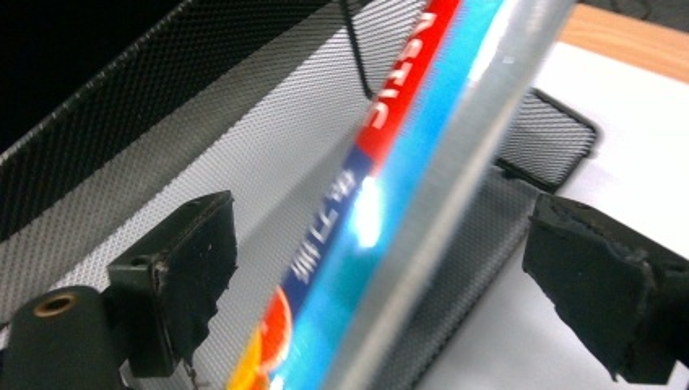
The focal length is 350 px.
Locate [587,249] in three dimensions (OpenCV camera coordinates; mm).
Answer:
(49, 11, 71)

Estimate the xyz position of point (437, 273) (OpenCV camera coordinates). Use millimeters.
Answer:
(61, 52, 230)

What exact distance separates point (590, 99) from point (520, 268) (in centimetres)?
14.6

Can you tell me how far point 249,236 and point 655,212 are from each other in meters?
0.277

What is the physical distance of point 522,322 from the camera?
209 mm

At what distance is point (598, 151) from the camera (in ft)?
0.803

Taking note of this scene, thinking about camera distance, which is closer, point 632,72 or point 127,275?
point 127,275

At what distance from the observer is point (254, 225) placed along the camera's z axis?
28.2 cm

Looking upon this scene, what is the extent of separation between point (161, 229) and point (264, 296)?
194 mm

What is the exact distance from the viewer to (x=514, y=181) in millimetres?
245

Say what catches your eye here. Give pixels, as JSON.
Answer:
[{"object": "basket wall", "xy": [203, 122]}, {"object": "box", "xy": [382, 163]}]

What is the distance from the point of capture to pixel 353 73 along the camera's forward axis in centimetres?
32.0

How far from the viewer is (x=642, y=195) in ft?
0.739

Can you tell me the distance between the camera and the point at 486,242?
233mm

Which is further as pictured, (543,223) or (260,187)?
(260,187)

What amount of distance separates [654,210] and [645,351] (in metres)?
0.212

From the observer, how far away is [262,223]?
0.922 ft

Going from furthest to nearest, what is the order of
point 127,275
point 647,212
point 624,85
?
point 624,85, point 647,212, point 127,275
